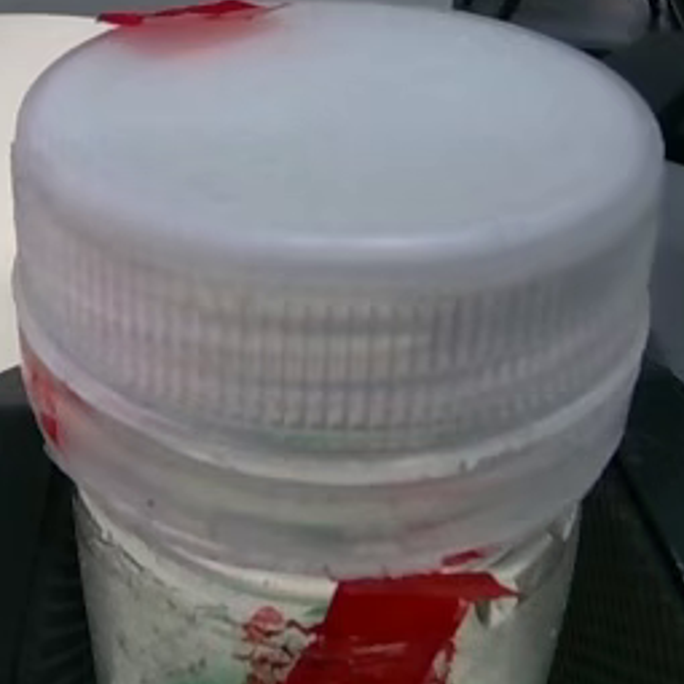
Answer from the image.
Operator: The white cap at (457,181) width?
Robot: Around 3.5 centimeters
